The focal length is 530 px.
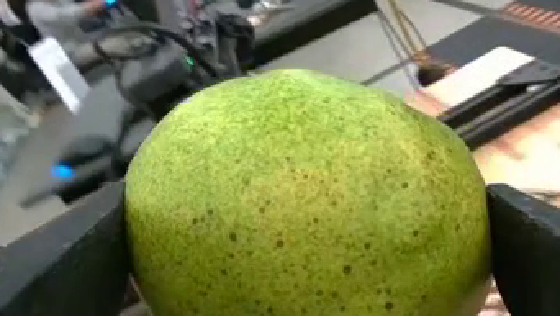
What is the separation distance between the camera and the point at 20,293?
6.6 cm

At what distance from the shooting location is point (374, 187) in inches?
3.37

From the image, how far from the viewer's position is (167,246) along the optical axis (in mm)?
89

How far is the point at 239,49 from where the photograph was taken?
740 mm

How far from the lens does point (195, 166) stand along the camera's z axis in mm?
89

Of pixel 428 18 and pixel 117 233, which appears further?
pixel 428 18

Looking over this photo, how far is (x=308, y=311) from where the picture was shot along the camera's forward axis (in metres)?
0.083

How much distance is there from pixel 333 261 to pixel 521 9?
113.37 inches

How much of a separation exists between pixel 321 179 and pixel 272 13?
2.854 feet

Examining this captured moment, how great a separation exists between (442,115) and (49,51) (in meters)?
2.858

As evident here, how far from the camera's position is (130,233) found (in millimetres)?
97

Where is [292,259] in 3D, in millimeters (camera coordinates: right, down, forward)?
(2, 15, 83)

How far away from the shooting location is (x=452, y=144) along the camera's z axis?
10.0 centimetres

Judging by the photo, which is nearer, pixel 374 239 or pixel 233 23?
pixel 374 239

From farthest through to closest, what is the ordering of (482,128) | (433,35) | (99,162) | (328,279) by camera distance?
(433,35)
(99,162)
(482,128)
(328,279)

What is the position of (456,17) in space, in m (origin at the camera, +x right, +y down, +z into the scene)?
(0.955, -0.765, 2.849)

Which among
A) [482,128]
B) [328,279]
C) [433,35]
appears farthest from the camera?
[433,35]

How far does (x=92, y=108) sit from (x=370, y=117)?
4.056 ft

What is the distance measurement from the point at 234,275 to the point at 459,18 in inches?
117.80

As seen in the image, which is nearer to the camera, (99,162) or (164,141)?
(164,141)

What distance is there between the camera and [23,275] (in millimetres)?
68

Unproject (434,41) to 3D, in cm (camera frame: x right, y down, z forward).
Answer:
(80.1, -60.4, 272.9)
